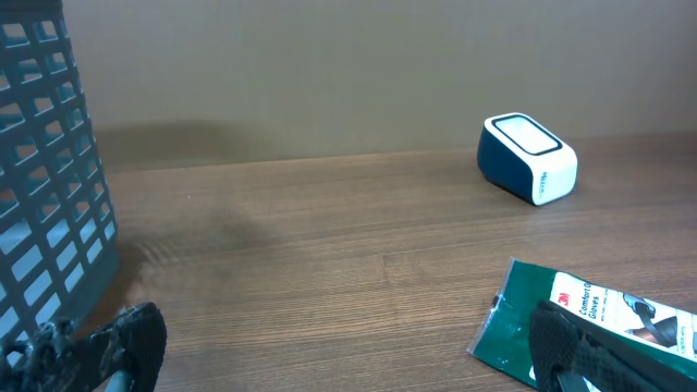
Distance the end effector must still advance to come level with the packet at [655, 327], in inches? 5.2 in
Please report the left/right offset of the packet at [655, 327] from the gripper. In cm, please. right by 23.9 cm
